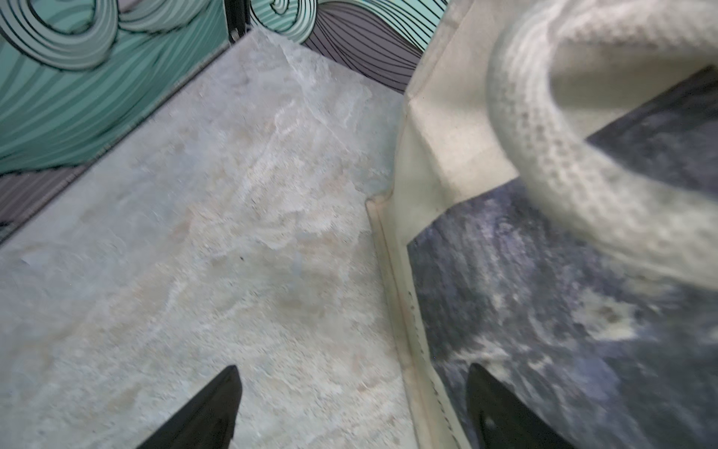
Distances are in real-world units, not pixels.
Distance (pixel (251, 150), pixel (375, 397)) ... 0.28 metres
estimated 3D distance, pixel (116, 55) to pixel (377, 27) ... 0.36 metres
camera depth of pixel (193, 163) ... 0.28 metres
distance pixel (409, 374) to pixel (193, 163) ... 0.30 metres
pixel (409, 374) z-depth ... 0.24 metres
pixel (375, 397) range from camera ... 0.22 metres
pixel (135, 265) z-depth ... 0.22 metres
